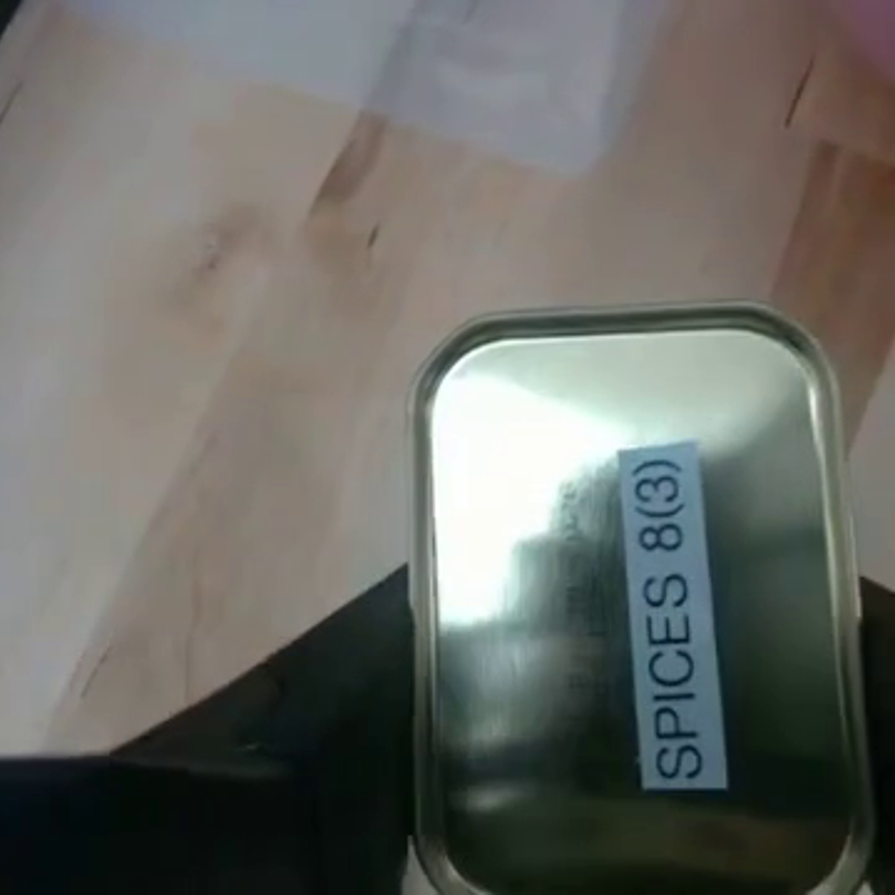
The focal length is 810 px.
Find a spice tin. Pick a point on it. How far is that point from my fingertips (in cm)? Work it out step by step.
Where the fingertips would meet: at (626, 596), depth ≈ 11.0 cm
Spice tin: at (637, 620), depth ≈ 8.5 cm
Ahead = object depth - fingertip depth = 8.5 - 11.0 = -2.5 cm
Right of the fingertips ≈ -0.1 cm
Down from the fingertips ≈ -0.2 cm
Distance = √(ahead² + right² + down²) = √((-2.5)² + (-0.1)² + (-0.2)²) = 2.5 cm
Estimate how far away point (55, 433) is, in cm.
18.0
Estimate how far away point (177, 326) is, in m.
0.182
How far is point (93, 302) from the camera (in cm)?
18.5
